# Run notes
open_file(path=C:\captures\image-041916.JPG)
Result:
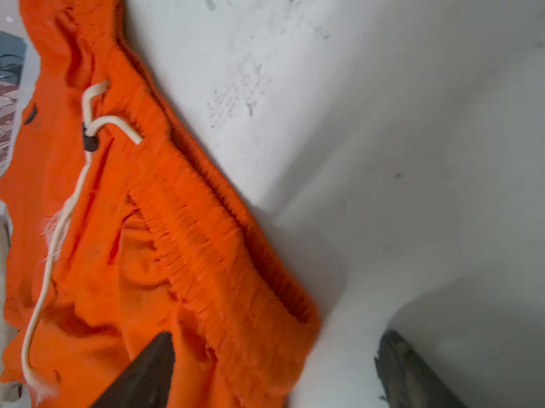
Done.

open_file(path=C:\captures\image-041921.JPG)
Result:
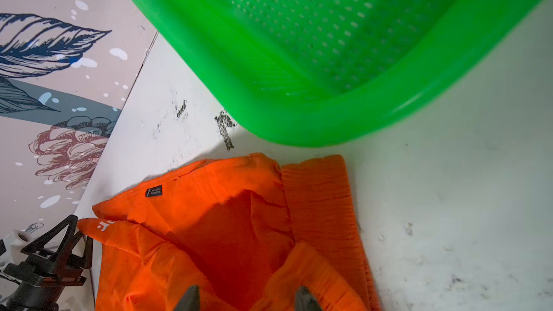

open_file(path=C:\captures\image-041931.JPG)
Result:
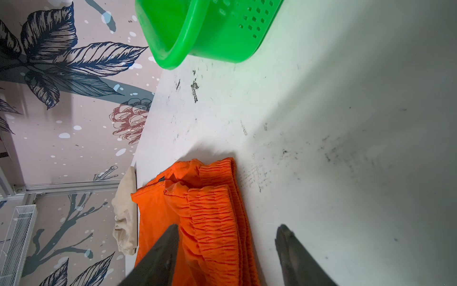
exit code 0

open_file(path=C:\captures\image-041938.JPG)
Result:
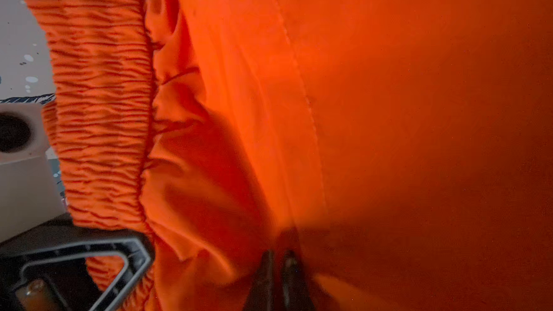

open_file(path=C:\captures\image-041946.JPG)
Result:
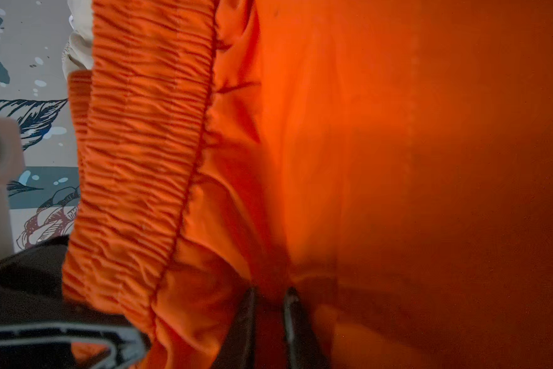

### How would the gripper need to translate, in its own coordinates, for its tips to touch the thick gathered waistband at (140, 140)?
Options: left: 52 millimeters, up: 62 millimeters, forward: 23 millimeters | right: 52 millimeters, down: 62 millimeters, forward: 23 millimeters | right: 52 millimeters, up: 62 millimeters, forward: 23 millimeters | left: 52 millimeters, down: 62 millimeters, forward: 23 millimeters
left: 52 millimeters, up: 62 millimeters, forward: 23 millimeters

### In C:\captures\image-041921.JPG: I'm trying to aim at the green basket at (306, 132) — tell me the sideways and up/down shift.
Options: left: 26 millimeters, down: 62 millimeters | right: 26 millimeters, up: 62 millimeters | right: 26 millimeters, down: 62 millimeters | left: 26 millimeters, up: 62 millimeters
right: 26 millimeters, up: 62 millimeters

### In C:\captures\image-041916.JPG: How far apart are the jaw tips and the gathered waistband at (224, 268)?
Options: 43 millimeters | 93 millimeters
43 millimeters

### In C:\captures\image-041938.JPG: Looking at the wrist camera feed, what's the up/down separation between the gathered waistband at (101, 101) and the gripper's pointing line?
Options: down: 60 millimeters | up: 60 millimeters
up: 60 millimeters

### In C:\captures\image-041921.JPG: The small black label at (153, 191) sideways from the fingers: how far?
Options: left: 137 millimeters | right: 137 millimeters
left: 137 millimeters

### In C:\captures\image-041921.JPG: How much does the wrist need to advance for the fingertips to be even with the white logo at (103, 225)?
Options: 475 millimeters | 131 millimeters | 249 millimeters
249 millimeters

